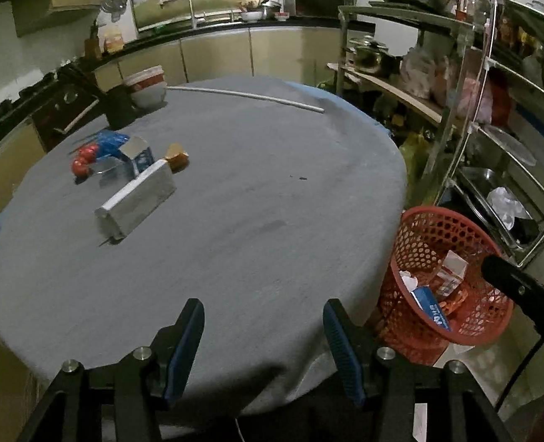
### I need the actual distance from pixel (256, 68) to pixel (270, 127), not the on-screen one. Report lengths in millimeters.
Somewhere around 1270 millimeters.

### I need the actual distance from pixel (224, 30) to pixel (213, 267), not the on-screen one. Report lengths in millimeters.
Somewhere around 1565 millimeters.

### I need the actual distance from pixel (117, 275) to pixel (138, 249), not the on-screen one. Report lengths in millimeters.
Somewhere around 39 millimeters.

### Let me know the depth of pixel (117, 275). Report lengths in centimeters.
Approximately 23.6 centimeters.

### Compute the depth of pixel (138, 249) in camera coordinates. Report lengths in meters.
The depth is 0.260 meters.

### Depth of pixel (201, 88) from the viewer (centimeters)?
Maybe 65.5 centimeters.

